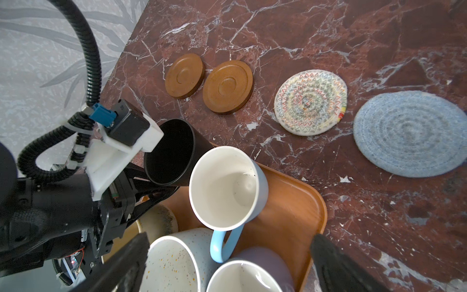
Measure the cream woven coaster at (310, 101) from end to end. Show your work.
Real span ≈ 10.7 cm
Edge pixels: (310, 69), (310, 135)
Apparent span = 135 - 69 = 66 px
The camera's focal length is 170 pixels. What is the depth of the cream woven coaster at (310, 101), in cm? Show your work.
Depth = focal length · real span / apparent span = 170 · 10.7 / 66 = 27.6 cm
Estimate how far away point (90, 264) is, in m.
0.360
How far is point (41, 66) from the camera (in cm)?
47.4
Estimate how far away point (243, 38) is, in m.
0.357
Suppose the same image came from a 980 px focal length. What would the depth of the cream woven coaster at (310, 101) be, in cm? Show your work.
Depth = focal length · real span / apparent span = 980 · 10.7 / 66 = 158.9 cm
